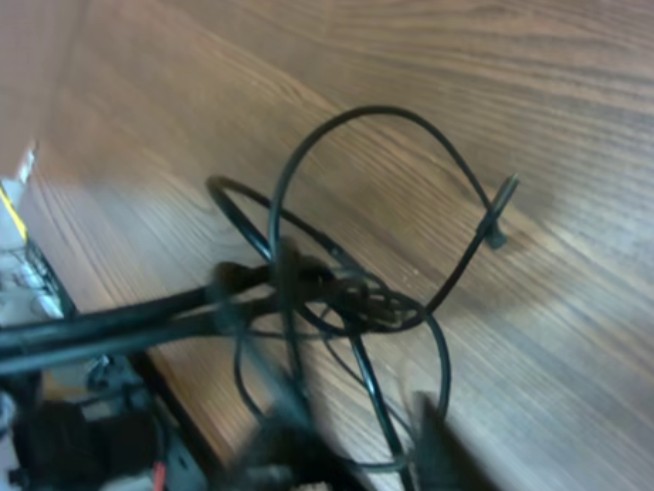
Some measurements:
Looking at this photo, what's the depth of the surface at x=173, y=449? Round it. Roughly 19 inches.
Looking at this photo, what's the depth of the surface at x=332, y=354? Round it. Roughly 16 inches.
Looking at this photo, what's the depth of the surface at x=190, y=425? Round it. Roughly 20 inches.
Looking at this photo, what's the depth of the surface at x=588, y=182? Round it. Roughly 11 inches.
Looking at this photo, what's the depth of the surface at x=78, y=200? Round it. Roughly 28 inches.
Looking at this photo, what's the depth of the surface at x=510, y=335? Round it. Roughly 12 inches.
